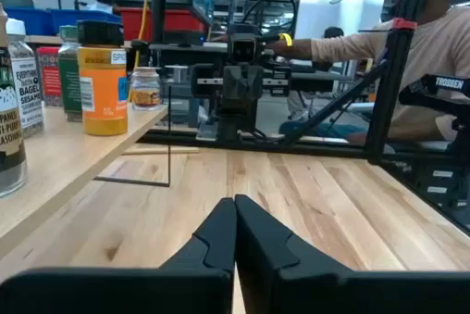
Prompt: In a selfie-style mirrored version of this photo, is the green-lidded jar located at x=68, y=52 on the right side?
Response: Yes

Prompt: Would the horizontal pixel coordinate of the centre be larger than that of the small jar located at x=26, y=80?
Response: Yes

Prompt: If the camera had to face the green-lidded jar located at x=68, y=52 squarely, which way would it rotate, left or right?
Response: Left

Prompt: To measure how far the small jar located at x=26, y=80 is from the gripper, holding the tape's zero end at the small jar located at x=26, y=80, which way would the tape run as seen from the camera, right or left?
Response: Right

